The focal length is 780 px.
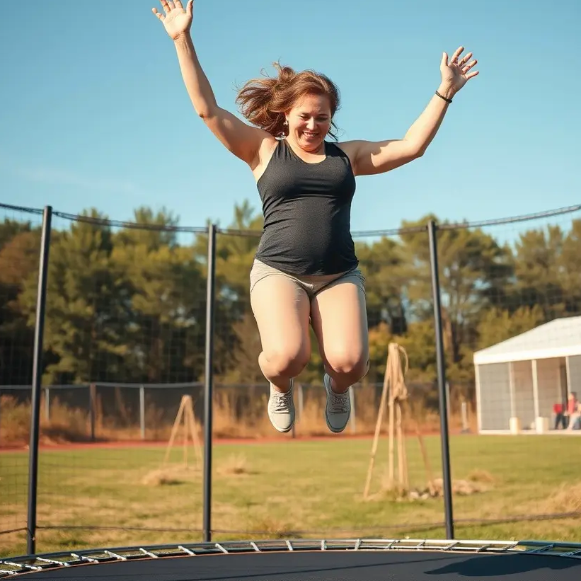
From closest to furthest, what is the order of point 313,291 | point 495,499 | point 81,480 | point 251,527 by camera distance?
point 313,291, point 251,527, point 495,499, point 81,480

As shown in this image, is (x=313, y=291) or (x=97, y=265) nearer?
(x=313, y=291)

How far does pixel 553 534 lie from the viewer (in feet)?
16.6

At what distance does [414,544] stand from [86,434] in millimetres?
8090

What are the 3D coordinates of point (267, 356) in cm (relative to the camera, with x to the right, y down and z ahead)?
(-7, 19, 227)

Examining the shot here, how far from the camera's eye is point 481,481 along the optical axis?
325 inches

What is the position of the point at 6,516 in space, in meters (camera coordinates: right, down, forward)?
(-2.28, 1.81, 6.31)

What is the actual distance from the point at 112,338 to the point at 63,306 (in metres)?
1.15

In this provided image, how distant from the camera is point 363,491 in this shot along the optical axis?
8.47m

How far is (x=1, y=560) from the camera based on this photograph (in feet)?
9.46

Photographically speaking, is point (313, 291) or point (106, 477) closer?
point (313, 291)

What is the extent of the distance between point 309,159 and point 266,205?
190mm

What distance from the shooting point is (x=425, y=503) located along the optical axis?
6653 mm

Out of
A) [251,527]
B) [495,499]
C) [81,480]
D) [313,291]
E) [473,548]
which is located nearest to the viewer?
[313,291]

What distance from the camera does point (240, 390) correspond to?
13.2m

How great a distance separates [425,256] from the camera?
1615 cm

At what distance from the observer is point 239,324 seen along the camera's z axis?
14.1 meters

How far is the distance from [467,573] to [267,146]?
1553mm

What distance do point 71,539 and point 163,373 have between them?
9.36 metres

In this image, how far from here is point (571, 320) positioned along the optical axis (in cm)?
1143

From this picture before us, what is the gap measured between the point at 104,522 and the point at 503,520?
3.23 m

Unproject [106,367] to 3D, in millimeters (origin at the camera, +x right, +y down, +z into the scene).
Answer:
(-2946, 1236, 12536)

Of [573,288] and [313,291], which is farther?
[573,288]
